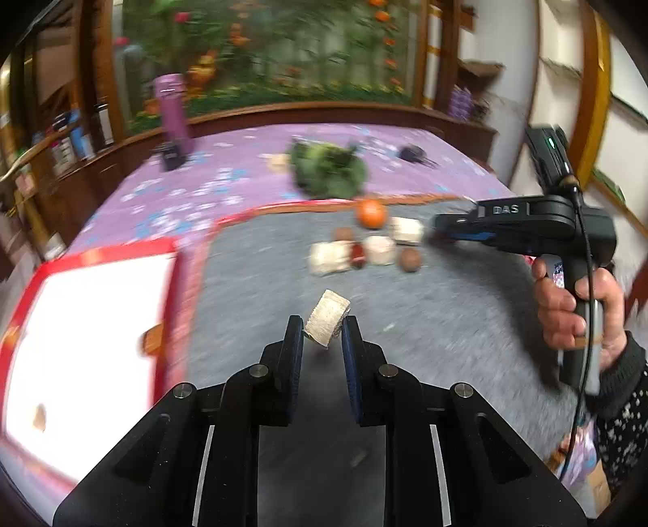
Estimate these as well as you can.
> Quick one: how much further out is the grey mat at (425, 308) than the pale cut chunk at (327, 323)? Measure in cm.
9.2 cm
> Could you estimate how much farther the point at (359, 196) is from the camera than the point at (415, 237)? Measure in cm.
7.8 cm
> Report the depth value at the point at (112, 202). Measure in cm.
36.4 cm
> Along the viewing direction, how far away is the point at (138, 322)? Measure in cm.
18.4 cm
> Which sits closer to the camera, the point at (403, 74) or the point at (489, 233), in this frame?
the point at (489, 233)
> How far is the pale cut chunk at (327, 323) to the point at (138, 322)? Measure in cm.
18.9 cm
